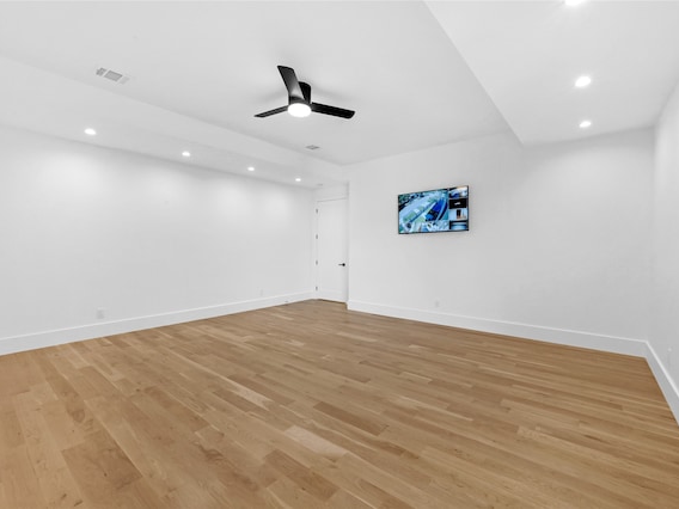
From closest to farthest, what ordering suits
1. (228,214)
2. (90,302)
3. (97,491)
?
1. (97,491)
2. (90,302)
3. (228,214)

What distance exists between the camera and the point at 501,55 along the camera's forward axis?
230cm

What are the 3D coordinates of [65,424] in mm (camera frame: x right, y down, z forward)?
(-2091, 1299, 2314)

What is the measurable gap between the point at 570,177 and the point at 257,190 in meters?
5.66

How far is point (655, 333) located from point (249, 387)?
4.37 metres

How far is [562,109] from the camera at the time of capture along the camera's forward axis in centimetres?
320

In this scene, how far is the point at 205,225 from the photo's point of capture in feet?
19.3

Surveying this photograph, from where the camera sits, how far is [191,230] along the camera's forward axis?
569 cm

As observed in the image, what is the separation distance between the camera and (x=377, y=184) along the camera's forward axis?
20.2 feet

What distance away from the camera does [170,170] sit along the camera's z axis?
17.7 ft

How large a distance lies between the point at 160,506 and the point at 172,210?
4.88 meters

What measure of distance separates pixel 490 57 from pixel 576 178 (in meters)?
2.76

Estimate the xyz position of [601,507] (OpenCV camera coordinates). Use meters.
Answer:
(1.36, 1.31, 1.54)

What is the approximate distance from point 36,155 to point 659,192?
770 centimetres

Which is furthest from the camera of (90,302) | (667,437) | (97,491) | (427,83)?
(90,302)

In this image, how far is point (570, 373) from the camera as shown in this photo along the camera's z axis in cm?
321

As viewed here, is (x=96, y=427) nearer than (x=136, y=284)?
Yes

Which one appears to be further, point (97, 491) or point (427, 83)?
point (427, 83)

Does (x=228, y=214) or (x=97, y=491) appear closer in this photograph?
(x=97, y=491)

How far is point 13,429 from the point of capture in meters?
2.27

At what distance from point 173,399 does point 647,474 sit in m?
3.42

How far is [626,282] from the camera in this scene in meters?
3.79

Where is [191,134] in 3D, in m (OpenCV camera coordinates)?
(-2.05, -1.67, 4.20)
